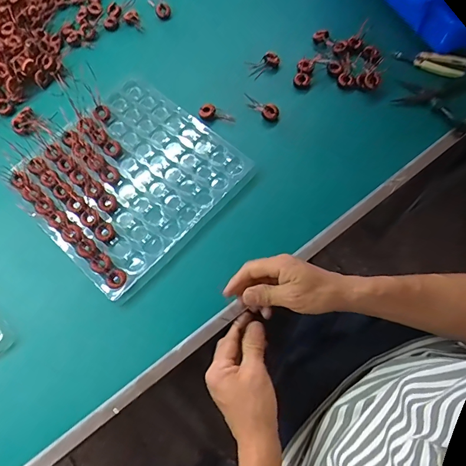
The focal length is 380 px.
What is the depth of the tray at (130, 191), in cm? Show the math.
Endpoints: (197, 116), (63, 252)
Actual size ≈ 28.7 cm
Apparent size = √((197 − 63)² + (252 − 116)²) = 191 px
Distance = focal length × actual size ÷ apparent size = 380 × 28.7 ÷ 191 = 57.1 cm
